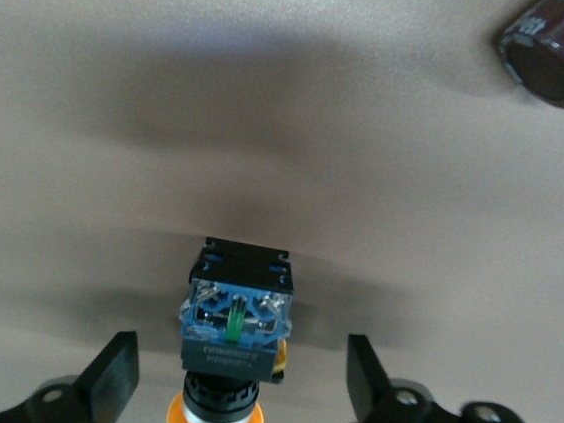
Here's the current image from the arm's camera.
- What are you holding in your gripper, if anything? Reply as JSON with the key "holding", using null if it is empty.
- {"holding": null}
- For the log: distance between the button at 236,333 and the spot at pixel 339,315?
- Approx. 5 centimeters.
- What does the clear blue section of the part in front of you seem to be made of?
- Translucent plastic
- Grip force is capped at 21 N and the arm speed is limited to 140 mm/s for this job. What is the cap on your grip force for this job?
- My grip force is capped at 21 N.
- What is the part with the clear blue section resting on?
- A plain pale surface
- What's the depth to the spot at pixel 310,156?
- Approx. 13 centimeters.
